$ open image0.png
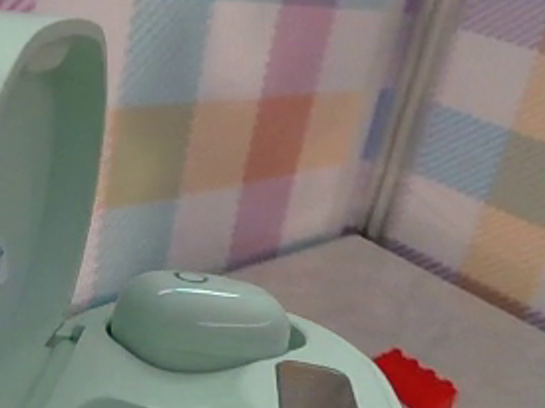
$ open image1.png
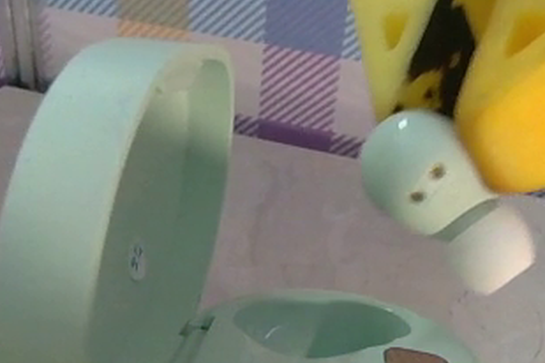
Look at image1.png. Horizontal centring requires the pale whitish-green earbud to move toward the left.
